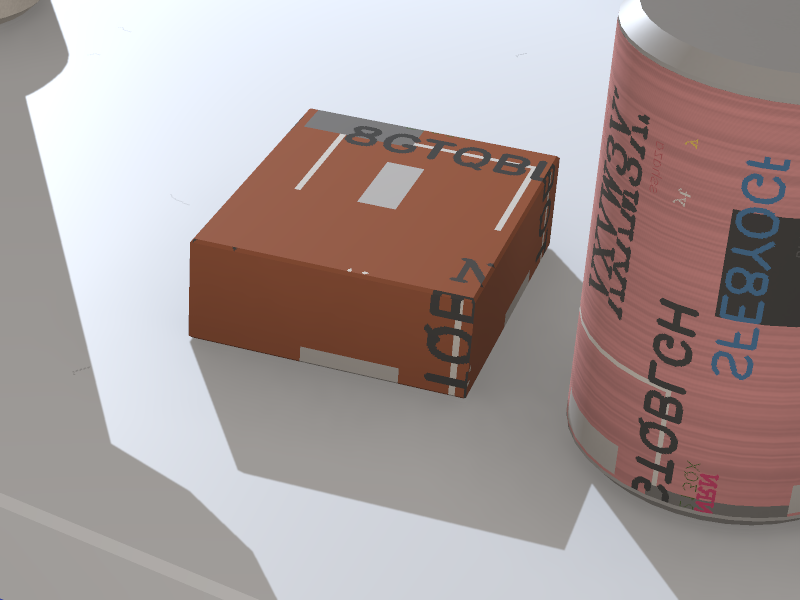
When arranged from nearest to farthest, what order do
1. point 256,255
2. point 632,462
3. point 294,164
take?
point 632,462 → point 256,255 → point 294,164

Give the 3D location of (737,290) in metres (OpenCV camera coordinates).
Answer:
(0.071, -0.002, 0.417)

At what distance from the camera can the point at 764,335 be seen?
421 millimetres

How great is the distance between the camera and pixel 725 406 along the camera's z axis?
1.412ft

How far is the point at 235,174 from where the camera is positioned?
0.59m

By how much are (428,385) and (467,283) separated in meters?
0.03

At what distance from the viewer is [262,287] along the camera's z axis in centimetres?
49.0

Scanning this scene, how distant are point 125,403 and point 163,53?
0.21 metres

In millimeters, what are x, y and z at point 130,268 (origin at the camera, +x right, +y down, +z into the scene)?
(-72, -8, 533)

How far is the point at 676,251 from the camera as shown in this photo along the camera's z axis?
1.376 ft

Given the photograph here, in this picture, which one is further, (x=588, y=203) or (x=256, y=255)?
(x=588, y=203)

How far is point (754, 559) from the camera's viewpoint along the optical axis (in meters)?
0.44

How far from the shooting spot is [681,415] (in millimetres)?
435

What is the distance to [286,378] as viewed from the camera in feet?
1.61

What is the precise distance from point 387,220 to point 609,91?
0.09m

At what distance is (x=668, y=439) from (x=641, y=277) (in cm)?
3.8

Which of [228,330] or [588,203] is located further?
[588,203]

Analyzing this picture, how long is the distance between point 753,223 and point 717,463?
0.195 feet

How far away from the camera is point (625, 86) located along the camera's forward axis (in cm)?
42.1

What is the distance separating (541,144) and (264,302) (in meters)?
0.16

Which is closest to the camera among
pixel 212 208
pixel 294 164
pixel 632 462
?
pixel 632 462

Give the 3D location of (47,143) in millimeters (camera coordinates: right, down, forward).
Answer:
(-105, -47, 596)
